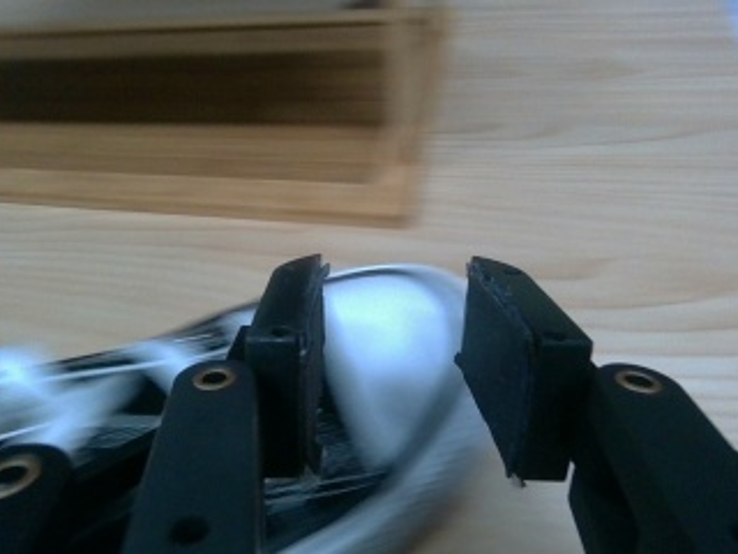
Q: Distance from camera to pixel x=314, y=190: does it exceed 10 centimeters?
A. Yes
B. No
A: A
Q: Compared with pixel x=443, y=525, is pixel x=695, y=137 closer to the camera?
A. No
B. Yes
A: A
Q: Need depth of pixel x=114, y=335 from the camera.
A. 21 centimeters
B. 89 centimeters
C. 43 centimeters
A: A
